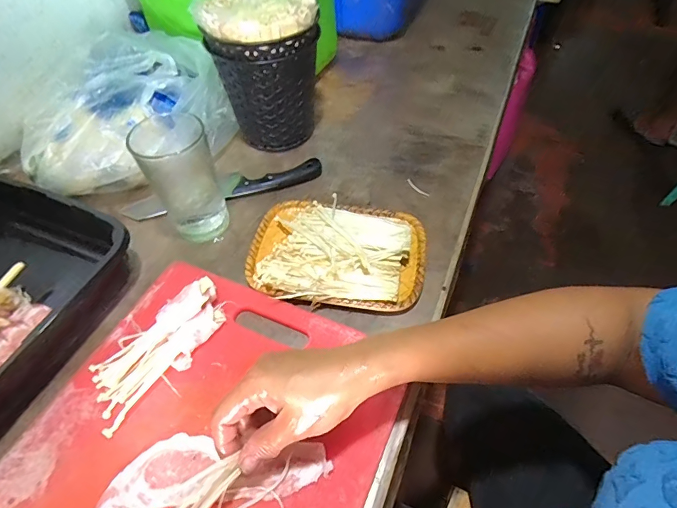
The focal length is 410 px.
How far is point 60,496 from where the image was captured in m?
0.31

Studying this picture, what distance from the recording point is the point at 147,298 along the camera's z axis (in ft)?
1.36

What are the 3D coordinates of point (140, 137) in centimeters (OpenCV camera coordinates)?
(-22.2, -13.1, 45.6)

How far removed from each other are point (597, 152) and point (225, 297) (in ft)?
4.91

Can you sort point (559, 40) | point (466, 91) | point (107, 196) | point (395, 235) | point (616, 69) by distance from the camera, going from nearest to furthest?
1. point (395, 235)
2. point (107, 196)
3. point (466, 91)
4. point (616, 69)
5. point (559, 40)

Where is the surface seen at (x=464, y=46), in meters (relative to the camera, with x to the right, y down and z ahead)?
(0.213, -0.352, 0.693)

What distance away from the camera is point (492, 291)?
131.6 centimetres

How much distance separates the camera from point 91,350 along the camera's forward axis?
38.6 centimetres

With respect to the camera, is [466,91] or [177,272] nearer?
[177,272]

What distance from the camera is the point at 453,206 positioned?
1.604ft

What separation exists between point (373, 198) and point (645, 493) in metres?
0.37

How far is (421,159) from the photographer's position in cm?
53.9

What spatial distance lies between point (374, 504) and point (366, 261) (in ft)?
0.68

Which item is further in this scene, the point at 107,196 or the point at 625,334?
the point at 107,196

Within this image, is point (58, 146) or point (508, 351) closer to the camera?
point (508, 351)

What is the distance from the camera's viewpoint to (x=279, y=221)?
456 millimetres

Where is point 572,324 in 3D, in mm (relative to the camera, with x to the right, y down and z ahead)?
(165, 50, 287)

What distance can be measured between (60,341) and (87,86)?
294 millimetres

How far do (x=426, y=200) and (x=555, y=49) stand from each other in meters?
1.68

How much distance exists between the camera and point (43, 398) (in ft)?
1.19

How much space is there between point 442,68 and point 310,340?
0.53 m

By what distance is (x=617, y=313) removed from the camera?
0.29 meters

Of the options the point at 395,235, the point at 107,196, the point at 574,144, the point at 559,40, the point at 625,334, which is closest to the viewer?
the point at 625,334
